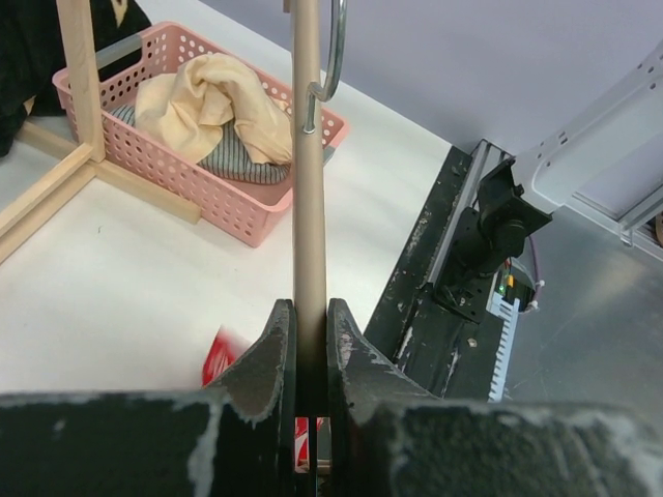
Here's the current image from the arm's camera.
> Estimate depth: the point at (x=315, y=267).
14.1 centimeters
> Please compute the straight-line distance between the point at (x=412, y=120) and the point at (x=395, y=329).
48.7 centimeters
> What's the range from the camera to the point at (x=365, y=243)?
59.4 centimeters
> Distance from camera to the point at (x=412, y=120): does it exceed 100 centimeters? Return a boolean.
False
